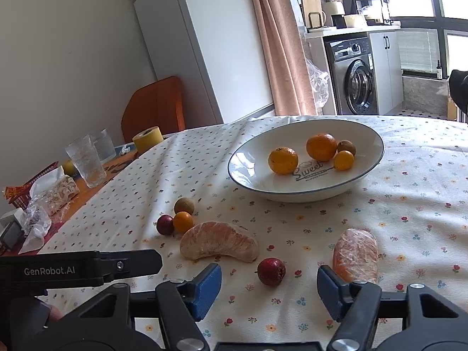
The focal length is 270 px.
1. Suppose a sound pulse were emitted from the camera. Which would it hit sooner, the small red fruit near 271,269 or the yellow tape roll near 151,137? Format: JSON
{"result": "the small red fruit"}
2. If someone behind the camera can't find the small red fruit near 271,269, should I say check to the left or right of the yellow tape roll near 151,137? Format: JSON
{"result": "right"}
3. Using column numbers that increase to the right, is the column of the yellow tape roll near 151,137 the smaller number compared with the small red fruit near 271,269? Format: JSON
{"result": "yes"}
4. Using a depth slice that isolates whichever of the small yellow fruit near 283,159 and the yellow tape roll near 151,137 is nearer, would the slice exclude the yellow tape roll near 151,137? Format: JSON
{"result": "yes"}
